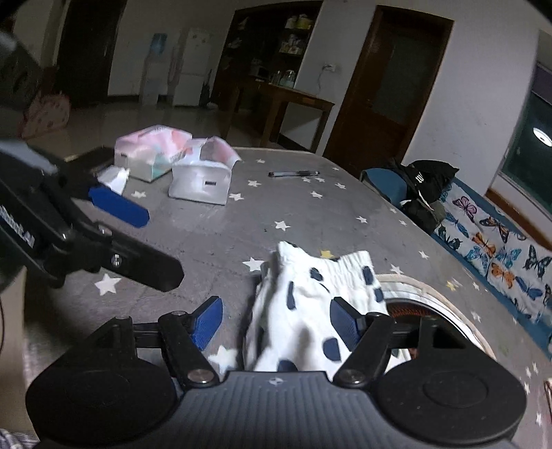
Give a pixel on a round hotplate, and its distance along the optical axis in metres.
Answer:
(431, 307), 0.321 metres

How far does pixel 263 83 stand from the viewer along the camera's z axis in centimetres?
212.8

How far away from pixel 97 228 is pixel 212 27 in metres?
5.05

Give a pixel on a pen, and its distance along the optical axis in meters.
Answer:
(293, 173), 0.543 meters

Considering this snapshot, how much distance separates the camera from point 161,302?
0.21 metres

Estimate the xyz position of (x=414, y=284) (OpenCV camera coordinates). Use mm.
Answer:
(214, 69, 350)

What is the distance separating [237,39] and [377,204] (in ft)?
15.25

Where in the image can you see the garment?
[311, 301]

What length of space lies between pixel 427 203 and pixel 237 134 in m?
2.46

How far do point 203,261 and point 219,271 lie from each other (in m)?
0.02

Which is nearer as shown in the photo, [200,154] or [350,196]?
[200,154]

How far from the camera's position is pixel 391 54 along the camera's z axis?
1.97 m

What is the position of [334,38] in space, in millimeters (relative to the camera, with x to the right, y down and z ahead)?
(677, -2276, 2210)

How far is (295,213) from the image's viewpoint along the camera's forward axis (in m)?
0.41

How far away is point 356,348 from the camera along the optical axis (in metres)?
0.07

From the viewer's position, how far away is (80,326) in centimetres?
16.1

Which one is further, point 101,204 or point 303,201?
point 303,201

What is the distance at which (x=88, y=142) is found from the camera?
1949 mm

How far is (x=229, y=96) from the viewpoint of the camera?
12.593ft

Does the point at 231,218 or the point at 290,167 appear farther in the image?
the point at 290,167
